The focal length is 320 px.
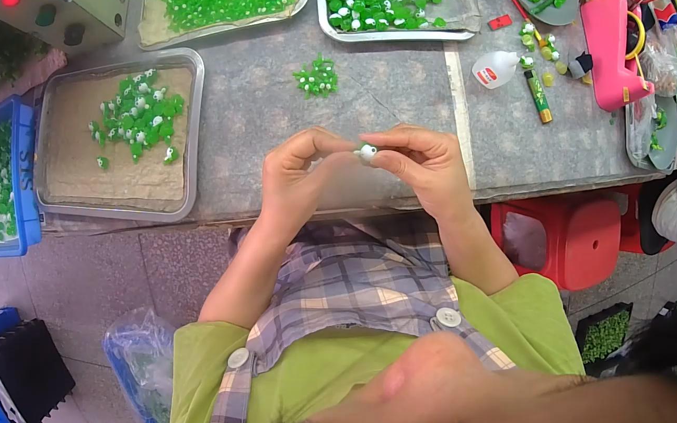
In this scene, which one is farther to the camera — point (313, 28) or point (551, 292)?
point (313, 28)

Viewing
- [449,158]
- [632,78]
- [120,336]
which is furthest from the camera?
[120,336]

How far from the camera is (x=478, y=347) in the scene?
0.764 feet

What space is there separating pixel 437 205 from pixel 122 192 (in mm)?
379

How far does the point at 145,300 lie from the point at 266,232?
3.634ft

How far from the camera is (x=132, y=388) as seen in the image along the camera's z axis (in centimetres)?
97.2

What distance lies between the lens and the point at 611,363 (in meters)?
1.164

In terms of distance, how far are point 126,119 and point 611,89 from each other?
0.704 meters

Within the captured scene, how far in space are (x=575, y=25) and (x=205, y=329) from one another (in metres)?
0.712

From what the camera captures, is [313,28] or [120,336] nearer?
[313,28]

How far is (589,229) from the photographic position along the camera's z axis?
2.337 feet

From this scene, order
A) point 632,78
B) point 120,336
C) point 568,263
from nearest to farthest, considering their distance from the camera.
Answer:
1. point 632,78
2. point 568,263
3. point 120,336

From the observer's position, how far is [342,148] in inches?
10.48

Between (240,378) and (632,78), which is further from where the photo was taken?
(632,78)

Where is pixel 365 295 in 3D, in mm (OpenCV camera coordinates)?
(25, 83, 309)

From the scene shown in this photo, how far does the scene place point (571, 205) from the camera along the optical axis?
2.310 feet

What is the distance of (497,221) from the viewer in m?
1.001

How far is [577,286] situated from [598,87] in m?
0.634

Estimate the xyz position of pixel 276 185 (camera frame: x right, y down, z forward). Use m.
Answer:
(-0.052, -0.022, 0.268)

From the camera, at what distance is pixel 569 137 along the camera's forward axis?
1.274 ft

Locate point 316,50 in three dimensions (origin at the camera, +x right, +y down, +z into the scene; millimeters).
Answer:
(-29, -194, 356)

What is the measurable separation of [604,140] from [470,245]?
1.157ft

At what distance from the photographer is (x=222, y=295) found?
0.346 m
